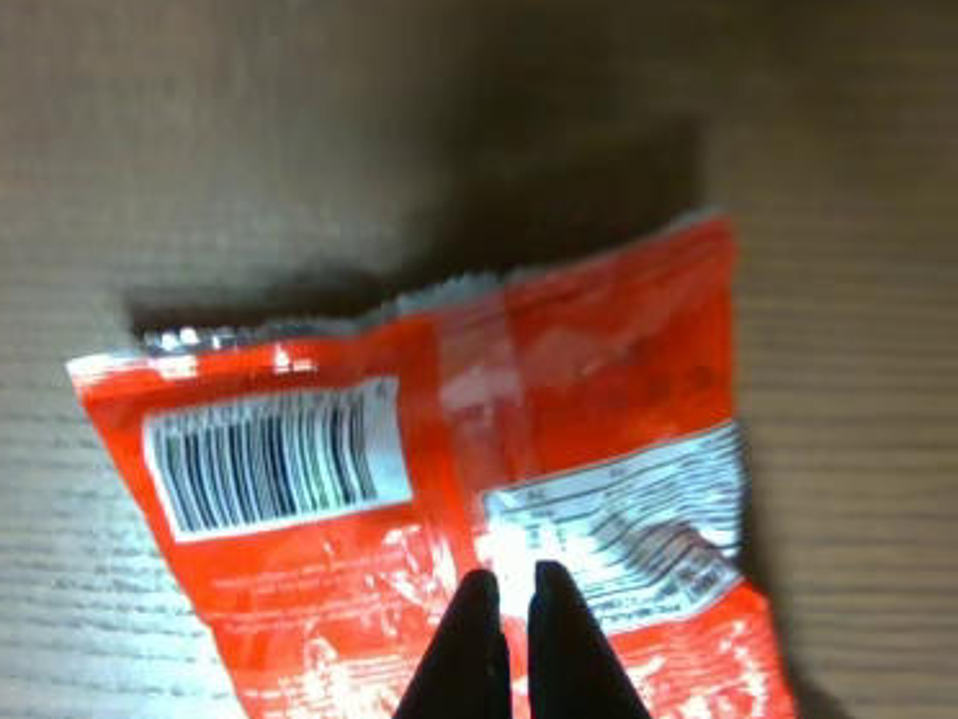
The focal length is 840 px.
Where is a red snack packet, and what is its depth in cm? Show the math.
Pixel: (433, 439)
Endpoints: (186, 590), (741, 509)
Size in the image = √((741 - 186)² + (590 - 509)²) = 561 px
Actual size ≈ 9.3 cm
Distance = focal length · actual size / size in the image = 840 · 9.3 / 561 = 13.9 cm
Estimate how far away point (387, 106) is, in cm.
15.2
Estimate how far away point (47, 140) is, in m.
0.149
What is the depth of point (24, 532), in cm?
16.2
